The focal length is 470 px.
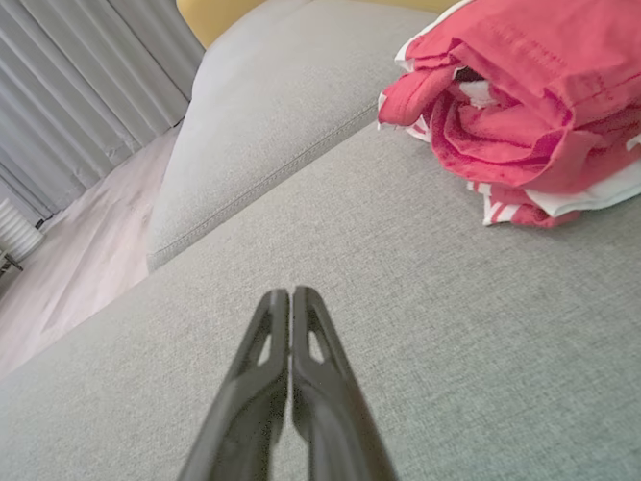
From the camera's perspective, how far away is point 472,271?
0.213 metres

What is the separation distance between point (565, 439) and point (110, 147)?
3.905 m

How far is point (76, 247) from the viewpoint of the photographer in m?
2.440

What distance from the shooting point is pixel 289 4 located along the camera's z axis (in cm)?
170.5

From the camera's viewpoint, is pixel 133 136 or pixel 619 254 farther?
pixel 133 136

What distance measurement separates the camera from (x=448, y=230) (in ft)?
0.789

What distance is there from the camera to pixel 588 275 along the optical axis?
0.601 ft

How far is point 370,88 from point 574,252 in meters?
0.437

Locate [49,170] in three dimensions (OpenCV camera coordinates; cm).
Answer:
(-211.9, -54.7, 358.0)

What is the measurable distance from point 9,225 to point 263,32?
8.079 ft

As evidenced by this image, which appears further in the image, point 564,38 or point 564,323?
point 564,38

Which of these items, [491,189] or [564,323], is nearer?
[564,323]

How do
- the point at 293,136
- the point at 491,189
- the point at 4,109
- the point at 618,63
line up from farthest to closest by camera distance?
the point at 4,109, the point at 293,136, the point at 491,189, the point at 618,63

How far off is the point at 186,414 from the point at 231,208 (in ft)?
1.284

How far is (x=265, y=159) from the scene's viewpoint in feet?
1.997

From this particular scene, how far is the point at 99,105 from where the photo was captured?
3.433 meters

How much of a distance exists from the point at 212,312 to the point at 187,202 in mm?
372

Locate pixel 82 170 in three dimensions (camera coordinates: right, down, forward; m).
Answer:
(-1.873, -0.549, 3.623)

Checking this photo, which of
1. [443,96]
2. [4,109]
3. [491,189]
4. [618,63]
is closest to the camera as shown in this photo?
[618,63]

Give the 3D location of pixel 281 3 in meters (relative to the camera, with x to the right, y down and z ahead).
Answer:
(-0.159, -0.943, 1.926)

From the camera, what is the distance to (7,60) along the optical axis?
10.530ft

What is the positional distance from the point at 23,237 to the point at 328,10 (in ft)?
9.196

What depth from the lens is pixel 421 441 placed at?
16.8 centimetres
